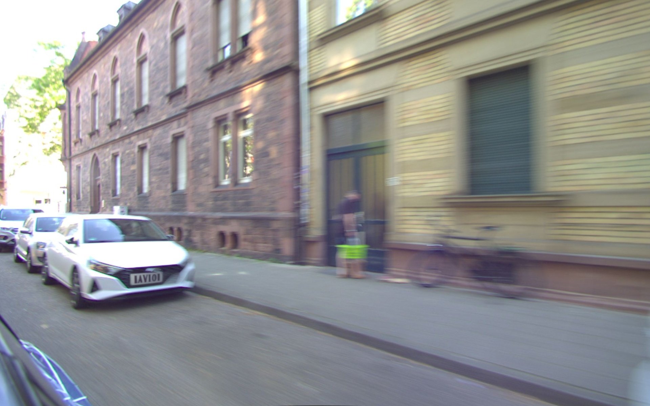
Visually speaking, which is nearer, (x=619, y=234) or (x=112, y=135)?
(x=619, y=234)

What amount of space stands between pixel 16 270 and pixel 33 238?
48.6 inches

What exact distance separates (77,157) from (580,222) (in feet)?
81.1

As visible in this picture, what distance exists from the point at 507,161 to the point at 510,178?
0.26 meters

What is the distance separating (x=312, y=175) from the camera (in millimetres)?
7776

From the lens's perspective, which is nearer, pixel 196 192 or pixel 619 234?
pixel 619 234

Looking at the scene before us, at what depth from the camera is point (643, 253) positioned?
412 centimetres

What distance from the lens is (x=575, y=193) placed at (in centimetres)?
459

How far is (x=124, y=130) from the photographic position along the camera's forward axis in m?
15.7

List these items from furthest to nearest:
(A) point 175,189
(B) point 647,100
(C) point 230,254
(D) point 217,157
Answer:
1. (A) point 175,189
2. (D) point 217,157
3. (C) point 230,254
4. (B) point 647,100

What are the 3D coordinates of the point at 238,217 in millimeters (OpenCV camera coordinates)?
(-2209, 417, 9209)

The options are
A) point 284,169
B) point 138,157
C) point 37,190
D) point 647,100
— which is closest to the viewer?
point 647,100

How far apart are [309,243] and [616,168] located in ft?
18.0

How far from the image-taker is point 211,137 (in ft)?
33.6

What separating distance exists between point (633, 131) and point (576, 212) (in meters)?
1.15

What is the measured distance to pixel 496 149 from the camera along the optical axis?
5381 mm

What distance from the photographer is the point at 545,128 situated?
4.83 m

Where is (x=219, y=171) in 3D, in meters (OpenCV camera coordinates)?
(-3.07, -0.89, 10.32)

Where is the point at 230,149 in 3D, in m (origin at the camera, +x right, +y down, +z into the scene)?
(-2.53, -1.43, 9.56)

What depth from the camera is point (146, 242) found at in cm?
595

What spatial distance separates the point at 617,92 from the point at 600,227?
5.56ft

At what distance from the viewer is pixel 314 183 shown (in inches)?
304

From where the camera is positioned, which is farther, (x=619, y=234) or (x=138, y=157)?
(x=138, y=157)
